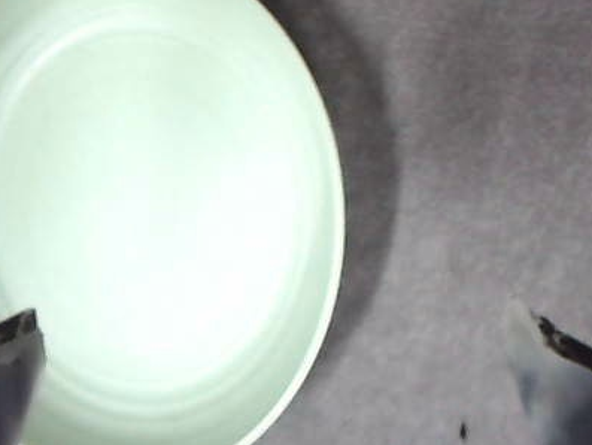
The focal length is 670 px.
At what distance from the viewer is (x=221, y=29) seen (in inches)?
9.26

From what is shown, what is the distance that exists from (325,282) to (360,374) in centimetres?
4.2

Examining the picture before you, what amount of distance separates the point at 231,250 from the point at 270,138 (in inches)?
1.73

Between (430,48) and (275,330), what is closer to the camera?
(430,48)

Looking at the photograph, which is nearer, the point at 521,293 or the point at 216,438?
the point at 521,293

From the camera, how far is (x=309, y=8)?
23.4cm

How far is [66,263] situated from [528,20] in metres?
0.197

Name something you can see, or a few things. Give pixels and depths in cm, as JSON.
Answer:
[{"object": "plate", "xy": [112, 209], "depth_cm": 26.6}]

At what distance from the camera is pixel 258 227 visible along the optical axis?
0.796 feet

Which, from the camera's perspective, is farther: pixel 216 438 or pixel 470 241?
pixel 216 438

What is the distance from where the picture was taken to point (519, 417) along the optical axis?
220 mm

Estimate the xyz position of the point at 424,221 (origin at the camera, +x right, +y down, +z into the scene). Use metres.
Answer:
(0.043, 0.000, 0.226)

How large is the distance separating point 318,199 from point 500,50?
2.96 inches

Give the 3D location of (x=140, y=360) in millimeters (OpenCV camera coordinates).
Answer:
(-61, 55, 267)

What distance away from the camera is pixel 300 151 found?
0.231 metres

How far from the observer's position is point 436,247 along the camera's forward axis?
0.738 ft

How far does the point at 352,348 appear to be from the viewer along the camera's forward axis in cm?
23.9

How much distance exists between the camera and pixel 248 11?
0.222 metres
